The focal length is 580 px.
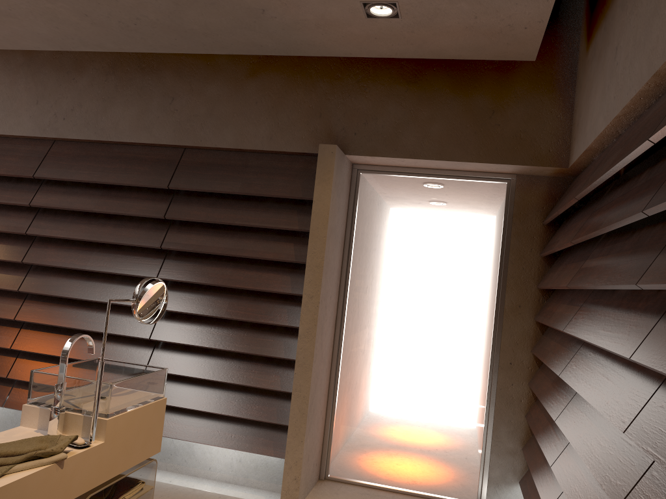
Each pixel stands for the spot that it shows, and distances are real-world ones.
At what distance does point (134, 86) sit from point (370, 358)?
92.1 inches

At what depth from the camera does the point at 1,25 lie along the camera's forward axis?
10.9ft

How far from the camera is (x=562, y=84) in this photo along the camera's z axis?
10.5ft

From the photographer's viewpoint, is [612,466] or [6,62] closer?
[612,466]

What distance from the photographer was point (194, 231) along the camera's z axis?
142 inches

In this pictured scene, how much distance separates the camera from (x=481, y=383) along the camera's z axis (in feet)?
11.4

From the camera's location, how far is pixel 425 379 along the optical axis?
139 inches

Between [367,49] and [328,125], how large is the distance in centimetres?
56

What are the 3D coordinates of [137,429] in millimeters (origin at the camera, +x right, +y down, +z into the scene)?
(-760, 702, 2242)

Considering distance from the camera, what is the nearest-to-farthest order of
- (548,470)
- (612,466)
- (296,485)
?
1. (612,466)
2. (548,470)
3. (296,485)

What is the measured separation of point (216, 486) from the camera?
3.50 m

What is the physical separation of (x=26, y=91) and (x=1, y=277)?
128 cm

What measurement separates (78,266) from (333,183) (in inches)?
69.7

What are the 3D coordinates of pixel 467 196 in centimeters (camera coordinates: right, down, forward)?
(83, -33, 355)

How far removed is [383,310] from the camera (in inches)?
142

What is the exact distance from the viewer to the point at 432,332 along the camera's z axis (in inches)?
139

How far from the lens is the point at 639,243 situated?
5.73ft

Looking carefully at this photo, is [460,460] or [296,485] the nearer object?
[296,485]

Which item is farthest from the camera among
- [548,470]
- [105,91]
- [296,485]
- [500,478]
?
[105,91]

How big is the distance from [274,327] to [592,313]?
74.3 inches

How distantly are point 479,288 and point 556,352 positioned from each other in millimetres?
809

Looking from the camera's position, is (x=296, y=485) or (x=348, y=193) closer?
(x=296, y=485)

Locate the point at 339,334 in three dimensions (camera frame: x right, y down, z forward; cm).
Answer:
(4, 54, 364)
